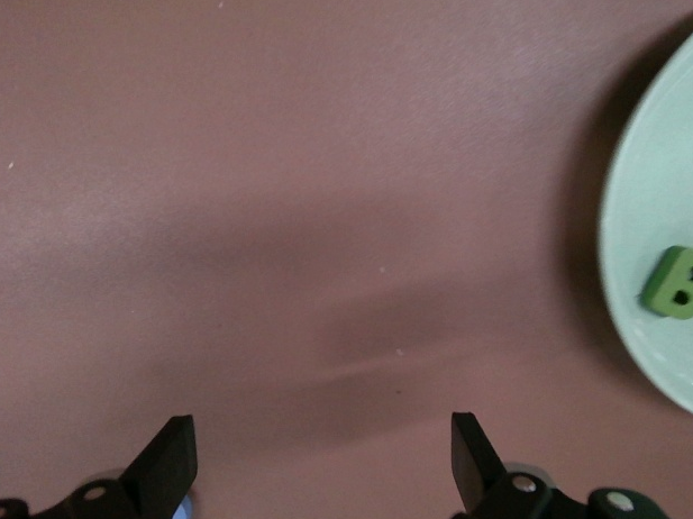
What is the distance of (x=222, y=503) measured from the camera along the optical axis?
0.231m

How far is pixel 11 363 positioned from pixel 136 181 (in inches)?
4.54

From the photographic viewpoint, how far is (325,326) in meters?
0.209

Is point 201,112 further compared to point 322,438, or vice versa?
point 322,438

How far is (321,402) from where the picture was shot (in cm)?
21.7

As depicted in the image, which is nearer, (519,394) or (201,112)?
(201,112)

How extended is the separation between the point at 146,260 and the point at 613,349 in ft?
0.746

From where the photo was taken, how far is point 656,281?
0.192 metres

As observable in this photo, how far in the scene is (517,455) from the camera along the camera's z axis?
8.67 inches

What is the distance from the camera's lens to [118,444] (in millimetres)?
225

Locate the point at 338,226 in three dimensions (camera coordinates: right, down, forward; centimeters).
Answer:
(-0.4, -1.5, 19.9)

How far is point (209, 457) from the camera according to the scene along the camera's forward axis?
0.738 ft

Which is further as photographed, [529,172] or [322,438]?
[322,438]

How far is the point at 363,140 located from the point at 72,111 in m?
0.129

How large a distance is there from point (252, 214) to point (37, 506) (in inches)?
7.92

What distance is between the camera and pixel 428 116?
0.619ft

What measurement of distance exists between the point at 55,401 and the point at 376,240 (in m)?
0.183

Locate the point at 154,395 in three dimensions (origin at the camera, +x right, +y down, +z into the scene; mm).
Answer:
(-97, 69, 219)

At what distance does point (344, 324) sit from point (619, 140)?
0.484 feet

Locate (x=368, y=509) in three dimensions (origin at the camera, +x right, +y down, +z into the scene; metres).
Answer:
(0.012, 0.134, 0.229)

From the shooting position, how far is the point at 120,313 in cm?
21.0
